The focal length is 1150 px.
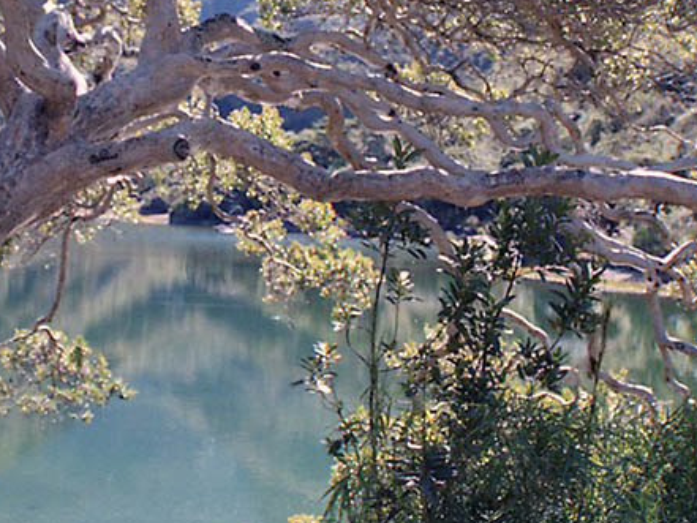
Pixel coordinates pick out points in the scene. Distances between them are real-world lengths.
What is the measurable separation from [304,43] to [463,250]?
3.84 ft

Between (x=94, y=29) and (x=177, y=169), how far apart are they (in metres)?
1.04

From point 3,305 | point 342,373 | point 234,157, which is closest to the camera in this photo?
point 234,157

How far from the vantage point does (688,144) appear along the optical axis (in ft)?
23.0

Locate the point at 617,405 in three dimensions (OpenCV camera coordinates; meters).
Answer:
(1.23, 0.64, 5.42)

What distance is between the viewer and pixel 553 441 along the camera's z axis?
4139 mm

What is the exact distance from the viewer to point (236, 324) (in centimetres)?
2235

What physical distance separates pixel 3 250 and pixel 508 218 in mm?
3254

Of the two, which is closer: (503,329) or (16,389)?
(503,329)

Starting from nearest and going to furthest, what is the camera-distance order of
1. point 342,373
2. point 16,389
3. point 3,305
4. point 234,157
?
point 234,157, point 16,389, point 342,373, point 3,305

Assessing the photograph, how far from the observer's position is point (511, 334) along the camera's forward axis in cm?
683

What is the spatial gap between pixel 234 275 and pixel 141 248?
7.58 metres

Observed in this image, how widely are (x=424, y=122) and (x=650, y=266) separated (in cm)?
179

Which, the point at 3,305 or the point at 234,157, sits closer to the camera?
the point at 234,157

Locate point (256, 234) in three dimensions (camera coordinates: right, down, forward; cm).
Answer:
(-56, -17, 691)

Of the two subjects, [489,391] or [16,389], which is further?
[16,389]

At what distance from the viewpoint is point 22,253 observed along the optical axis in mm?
7410

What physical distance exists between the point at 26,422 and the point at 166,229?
2763 cm

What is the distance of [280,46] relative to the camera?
4.85 metres

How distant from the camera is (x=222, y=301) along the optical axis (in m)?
25.0

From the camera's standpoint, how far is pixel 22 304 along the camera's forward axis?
854 inches

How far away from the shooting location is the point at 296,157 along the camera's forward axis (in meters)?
4.17

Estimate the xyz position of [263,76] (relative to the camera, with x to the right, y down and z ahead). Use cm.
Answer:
(-36, -78, 475)
